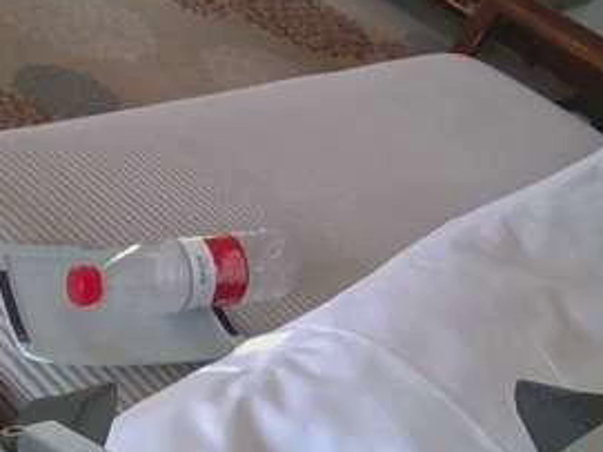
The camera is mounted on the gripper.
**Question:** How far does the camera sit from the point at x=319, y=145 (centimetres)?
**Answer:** 116.3cm

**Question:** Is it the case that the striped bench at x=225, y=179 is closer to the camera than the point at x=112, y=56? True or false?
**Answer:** true

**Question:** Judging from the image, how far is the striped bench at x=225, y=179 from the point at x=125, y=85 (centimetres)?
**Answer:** 118.0cm

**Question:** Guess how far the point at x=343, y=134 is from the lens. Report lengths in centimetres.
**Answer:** 122.3cm

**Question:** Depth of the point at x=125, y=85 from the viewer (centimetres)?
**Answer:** 209.1cm

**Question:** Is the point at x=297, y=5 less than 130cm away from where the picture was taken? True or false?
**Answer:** false

